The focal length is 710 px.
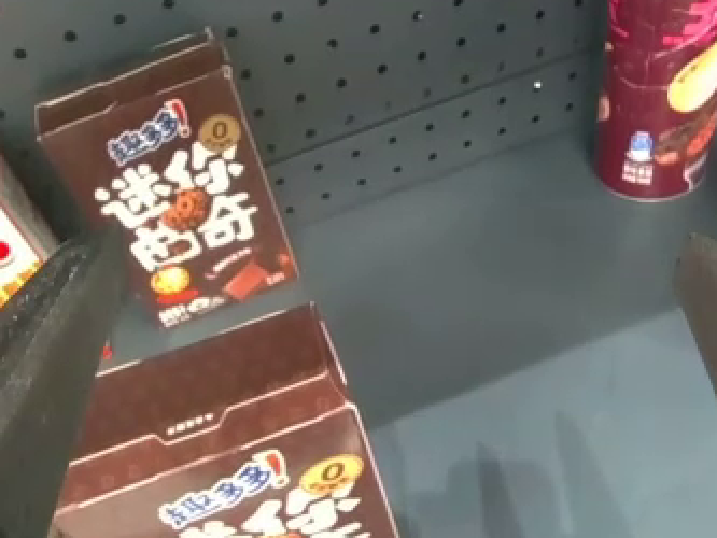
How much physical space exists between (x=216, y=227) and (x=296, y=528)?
19.7cm

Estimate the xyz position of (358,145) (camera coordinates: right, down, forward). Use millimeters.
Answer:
(1, -76, 444)

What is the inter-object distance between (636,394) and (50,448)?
0.321m

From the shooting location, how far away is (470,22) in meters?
0.412

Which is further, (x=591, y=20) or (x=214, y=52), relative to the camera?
(x=591, y=20)

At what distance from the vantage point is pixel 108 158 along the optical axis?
0.337 metres

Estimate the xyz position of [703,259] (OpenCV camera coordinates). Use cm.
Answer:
(5.5, -0.2, 11.4)

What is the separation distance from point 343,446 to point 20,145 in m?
0.260

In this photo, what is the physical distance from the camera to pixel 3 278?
0.351m

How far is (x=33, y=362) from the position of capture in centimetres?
8.8

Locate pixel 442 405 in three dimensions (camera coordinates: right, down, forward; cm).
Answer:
(4.4, 7.0, 36.7)

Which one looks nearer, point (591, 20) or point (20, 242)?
point (20, 242)

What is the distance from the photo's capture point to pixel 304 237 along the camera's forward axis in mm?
463

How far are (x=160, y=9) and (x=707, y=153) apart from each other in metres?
0.338

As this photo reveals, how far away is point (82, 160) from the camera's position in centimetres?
33.3

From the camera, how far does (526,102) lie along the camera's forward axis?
0.464 metres

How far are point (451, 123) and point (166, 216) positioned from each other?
0.621 feet

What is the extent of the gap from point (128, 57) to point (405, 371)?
0.215 m

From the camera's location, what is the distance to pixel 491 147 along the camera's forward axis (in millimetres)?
478

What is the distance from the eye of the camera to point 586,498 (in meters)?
0.324

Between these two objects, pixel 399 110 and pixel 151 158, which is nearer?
pixel 151 158
